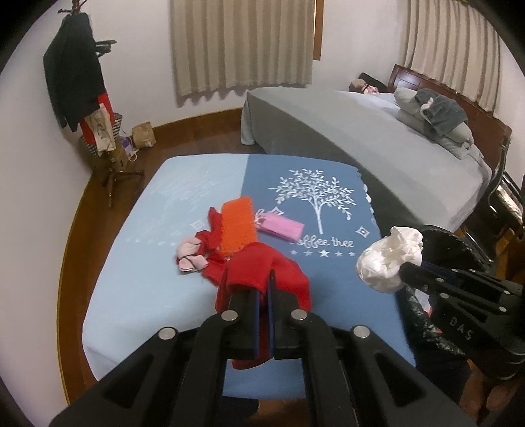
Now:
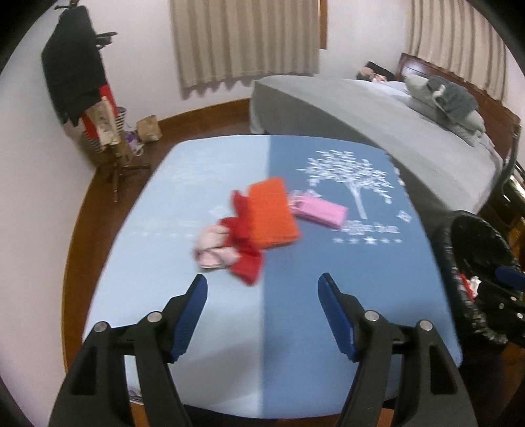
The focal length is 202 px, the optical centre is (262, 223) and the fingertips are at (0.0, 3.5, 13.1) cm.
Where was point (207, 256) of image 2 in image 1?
[184, 262]
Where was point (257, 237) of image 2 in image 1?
[224, 248]
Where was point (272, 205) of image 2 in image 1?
[239, 221]
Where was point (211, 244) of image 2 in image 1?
[188, 252]
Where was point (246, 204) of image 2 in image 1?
[219, 220]
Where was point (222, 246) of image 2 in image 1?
[196, 254]
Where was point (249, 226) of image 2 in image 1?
[219, 239]
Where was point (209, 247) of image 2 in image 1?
[186, 255]
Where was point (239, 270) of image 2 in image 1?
[208, 273]
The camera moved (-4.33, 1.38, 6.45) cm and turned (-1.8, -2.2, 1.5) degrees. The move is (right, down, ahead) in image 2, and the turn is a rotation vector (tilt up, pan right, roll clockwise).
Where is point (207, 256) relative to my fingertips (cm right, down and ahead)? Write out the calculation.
In image 1: (184, 262)
Lens distortion: too large to triangulate
Estimated depth ≈ 24.7 cm
Right of the camera ≈ -7.0 cm
Down from the camera ≈ 4.2 cm
Offset = (right, down, depth) - fingertips = (-7.0, 4.2, 24.7) - (0.0, 3.5, 13.1) = (-7.0, 0.7, 11.6) cm
Between the fingers? no
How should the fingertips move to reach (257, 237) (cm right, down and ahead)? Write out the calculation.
In image 1: (224, 248)
Lens distortion: small
Without the rotation = (224, 248) rotated by (1.8, 2.2, -1.5) degrees = (233, 242)
Shift in x = 233 - 257 = -24 px
Pixels from centre = 233 - 262 = -29 px
Depth = (focal length · move right - pixels from centre · move ahead) / shift = (202 · (-4.33) - (-29) · 6.45) / (-24) = (-874.66 - (-187.05)) / (-24) = -687.61 / (-24) = 28.7 cm
Right of the camera = (x - centre x) · depth / focal length = (257 - 262) · 28.7 / 202 = -0.7 cm
Down from the camera = (y - centre y) · depth / focal length = (237 - 223) · 28.7 / 202 = 2.0 cm
Offset = (right, down, depth) - fingertips = (-0.7, 2.0, 28.7) - (0.0, 3.5, 13.1) = (-0.7, -1.5, 15.6) cm
Between the fingers? no
